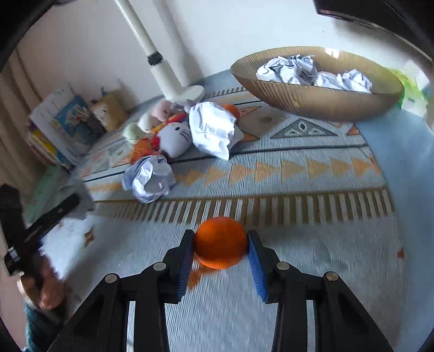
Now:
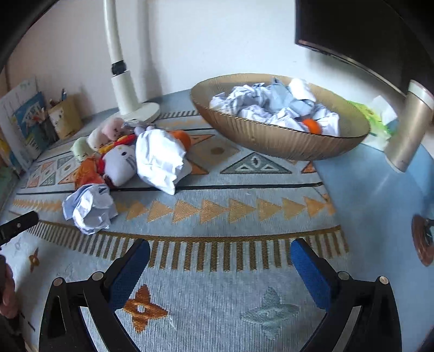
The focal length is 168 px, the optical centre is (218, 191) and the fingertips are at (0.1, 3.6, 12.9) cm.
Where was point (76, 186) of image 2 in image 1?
[133, 163]
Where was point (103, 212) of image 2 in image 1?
[162, 179]
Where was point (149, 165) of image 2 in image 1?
[203, 133]
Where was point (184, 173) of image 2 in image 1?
[237, 139]
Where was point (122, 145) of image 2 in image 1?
[174, 122]
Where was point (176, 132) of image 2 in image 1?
[225, 105]
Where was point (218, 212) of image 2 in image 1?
[271, 172]
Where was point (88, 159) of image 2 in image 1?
[141, 140]
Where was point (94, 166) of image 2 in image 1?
[149, 145]
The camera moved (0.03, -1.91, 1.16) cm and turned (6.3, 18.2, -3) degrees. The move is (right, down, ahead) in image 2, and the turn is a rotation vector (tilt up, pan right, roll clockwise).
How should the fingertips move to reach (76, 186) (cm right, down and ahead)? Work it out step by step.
Match in image 1: (133, 163)
Lens distortion: too large to triangulate
Depth ≈ 15.5 cm
Right of the camera ≈ -18.0 cm
Down from the camera ≈ -0.6 cm
Offset = (right, down, depth) - fingertips = (-18.0, -0.6, 15.5) - (0.1, 3.6, 12.9) = (-18.1, -4.2, 2.6) cm
Between the fingers? no
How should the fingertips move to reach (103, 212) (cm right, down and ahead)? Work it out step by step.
Match in image 1: (162, 179)
Lens distortion: too large to triangulate
Depth ≈ 12.9 cm
Right of the camera ≈ -10.8 cm
Down from the camera ≈ 1.9 cm
Offset = (right, down, depth) - fingertips = (-10.8, 1.9, 12.9) - (0.1, 3.6, 12.9) = (-10.9, -1.7, 0.0) cm
Between the fingers? no
